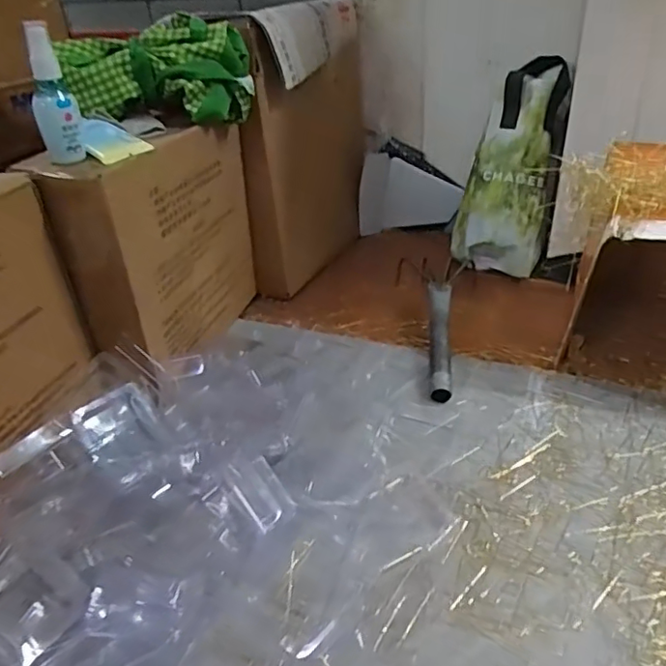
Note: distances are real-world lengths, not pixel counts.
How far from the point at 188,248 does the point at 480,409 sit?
15.03 inches

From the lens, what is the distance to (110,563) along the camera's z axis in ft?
1.451

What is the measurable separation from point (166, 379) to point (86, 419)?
0.120 meters

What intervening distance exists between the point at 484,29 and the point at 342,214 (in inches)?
14.41

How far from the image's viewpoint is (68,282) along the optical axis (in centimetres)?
59.2

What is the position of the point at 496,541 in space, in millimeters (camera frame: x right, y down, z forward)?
(140, 179, 499)

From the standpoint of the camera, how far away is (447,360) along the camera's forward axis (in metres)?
0.693

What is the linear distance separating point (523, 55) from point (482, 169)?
0.206 m

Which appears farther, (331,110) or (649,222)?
(331,110)

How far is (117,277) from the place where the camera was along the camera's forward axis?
1.958 ft

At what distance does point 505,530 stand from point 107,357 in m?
0.439

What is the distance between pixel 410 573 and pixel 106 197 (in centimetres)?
42.4

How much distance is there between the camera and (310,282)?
37.01 inches

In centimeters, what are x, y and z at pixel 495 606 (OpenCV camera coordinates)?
(12.6, 21.2, 45.2)

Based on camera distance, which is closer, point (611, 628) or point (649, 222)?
point (611, 628)

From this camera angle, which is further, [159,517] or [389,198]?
[389,198]

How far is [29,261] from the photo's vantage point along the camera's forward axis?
54.3 centimetres

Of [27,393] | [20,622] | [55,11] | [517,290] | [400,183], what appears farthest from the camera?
[400,183]

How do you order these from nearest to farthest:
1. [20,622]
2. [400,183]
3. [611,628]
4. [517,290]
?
[611,628] < [20,622] < [517,290] < [400,183]

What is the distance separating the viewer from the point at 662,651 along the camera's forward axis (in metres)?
0.417

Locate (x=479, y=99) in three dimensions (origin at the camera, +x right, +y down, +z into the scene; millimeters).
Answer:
(246, -392, 968)

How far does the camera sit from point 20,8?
0.717 m

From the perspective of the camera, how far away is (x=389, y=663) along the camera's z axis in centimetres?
41.8
